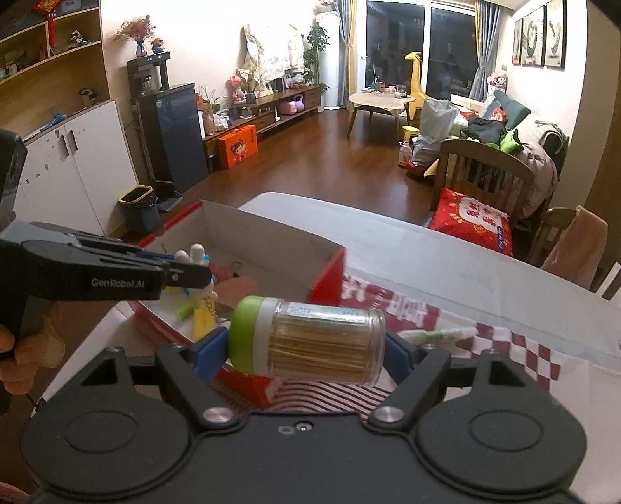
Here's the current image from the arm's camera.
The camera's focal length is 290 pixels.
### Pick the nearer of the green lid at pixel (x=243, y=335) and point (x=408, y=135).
the green lid at pixel (x=243, y=335)

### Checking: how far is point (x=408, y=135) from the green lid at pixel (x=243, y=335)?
344 cm

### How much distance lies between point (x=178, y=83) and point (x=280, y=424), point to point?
284 cm

